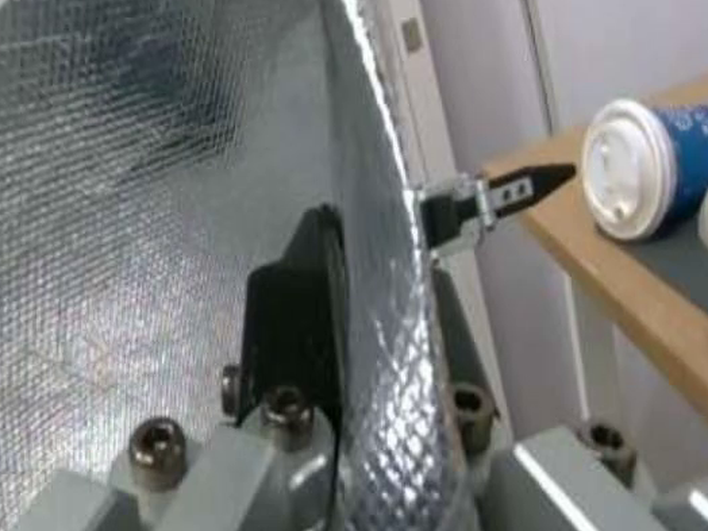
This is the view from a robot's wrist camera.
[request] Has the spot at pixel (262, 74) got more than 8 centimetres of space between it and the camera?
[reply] Yes.
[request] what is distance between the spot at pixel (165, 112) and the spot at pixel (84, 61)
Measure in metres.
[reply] Approx. 0.02 metres.
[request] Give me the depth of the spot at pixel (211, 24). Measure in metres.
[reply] Approx. 0.16 metres.
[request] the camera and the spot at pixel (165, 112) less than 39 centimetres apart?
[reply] Yes.
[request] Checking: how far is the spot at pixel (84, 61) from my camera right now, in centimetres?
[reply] Approx. 15 centimetres.
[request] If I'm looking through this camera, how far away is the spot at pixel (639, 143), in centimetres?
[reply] Approx. 53 centimetres.
